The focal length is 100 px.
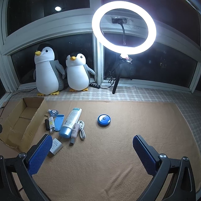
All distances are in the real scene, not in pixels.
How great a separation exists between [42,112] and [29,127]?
106 millimetres

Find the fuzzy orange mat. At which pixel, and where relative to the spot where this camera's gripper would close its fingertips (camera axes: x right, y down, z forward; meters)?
[123,154], offset (0.084, 0.124, 0.136)

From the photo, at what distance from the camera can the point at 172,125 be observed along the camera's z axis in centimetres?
34.2

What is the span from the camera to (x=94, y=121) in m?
0.366

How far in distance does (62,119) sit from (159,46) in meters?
0.695

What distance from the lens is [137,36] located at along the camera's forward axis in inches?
16.35

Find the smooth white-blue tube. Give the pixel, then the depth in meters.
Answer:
[70, 122], 0.326 meters

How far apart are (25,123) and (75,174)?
322 mm

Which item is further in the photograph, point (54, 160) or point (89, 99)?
point (89, 99)

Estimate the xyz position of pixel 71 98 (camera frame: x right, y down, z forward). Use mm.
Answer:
(-151, -9, 480)

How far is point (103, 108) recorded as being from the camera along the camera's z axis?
1.387ft

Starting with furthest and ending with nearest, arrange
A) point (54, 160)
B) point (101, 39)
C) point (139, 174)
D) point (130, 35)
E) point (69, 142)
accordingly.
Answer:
point (130, 35) > point (101, 39) > point (69, 142) > point (54, 160) > point (139, 174)

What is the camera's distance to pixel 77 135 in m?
0.314

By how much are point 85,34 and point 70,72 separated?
240 millimetres

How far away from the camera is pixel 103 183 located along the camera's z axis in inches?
7.47

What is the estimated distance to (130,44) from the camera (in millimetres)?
449

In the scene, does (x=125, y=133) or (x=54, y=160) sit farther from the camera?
(x=125, y=133)

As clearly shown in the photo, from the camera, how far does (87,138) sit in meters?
0.308

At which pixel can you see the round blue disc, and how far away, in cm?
(104, 120), 35.4 cm

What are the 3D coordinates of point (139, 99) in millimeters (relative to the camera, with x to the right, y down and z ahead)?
(206, -4, 481)
